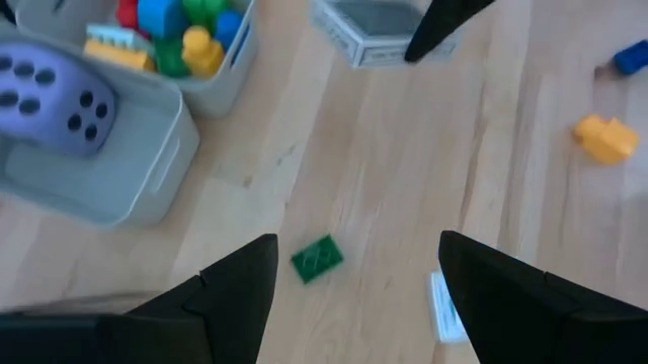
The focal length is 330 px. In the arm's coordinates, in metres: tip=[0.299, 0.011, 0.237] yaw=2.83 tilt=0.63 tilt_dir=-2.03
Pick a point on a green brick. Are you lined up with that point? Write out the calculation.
Green brick: pixel (317, 257)
Going straight down, the gripper lands at: (314, 265)
Error right in the image ≈ 0.002 m
Error up in the image ≈ 0.007 m
Image right, in the arm's axes = (cos(yaw), sin(yaw)) = (cos(2.83), sin(2.83)) = (-0.952, 0.307)
Image up, in the arm's axes = (-sin(yaw), cos(yaw)) = (-0.307, -0.952)
Move = error right * image right + error up * image up = 0.002 * (-0.952, 0.307) + 0.007 * (-0.307, -0.952) = (-0.004, -0.006) m
New position = tip + move = (0.299, 0.011) + (-0.004, -0.006) = (0.295, 0.005) m
Distance to move = sqrt((-0.004)^2 + (-0.006)^2) = 0.007 m
Lined up (within 0.02 m)? 0.007 < 0.02, so yes
